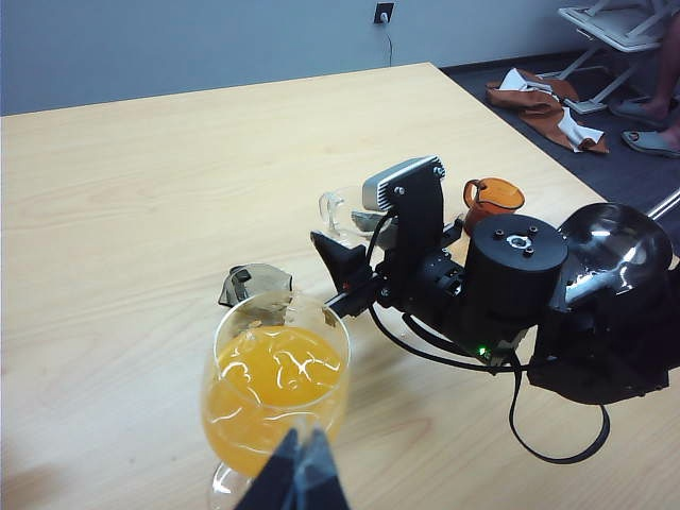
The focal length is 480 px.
> Quick one: is the orange juice near 279,381 leftward of the tool tip?
yes
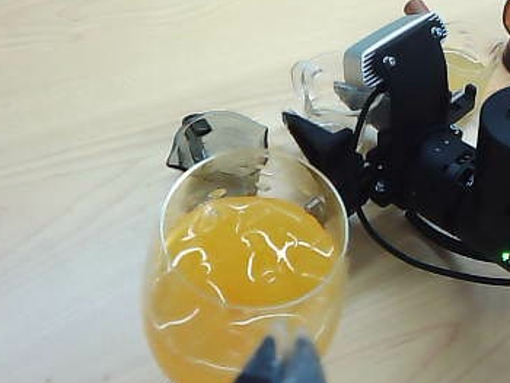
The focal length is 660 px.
> Quick one: is the orange juice near 248,267 leftward of the tool tip?
yes
